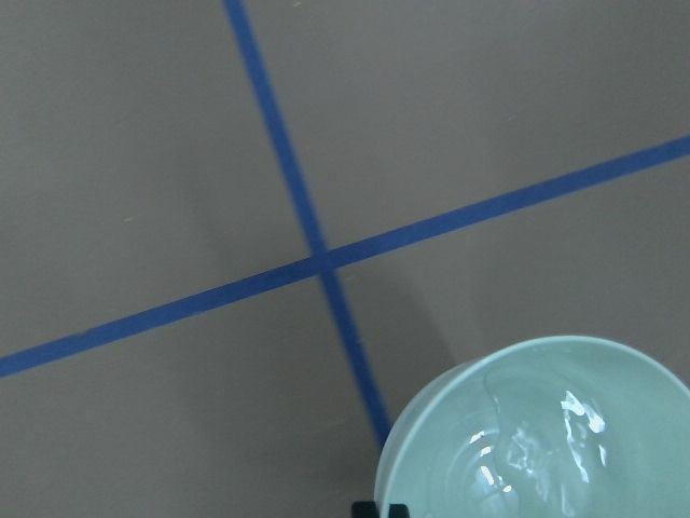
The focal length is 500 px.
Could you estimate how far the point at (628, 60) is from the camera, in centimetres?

26.8 cm

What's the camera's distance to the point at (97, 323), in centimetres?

26.9 cm

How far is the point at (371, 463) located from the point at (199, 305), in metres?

0.125 m

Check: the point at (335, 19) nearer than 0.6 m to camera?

yes

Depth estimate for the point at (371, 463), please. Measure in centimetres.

26.7 cm

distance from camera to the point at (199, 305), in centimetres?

26.9 cm

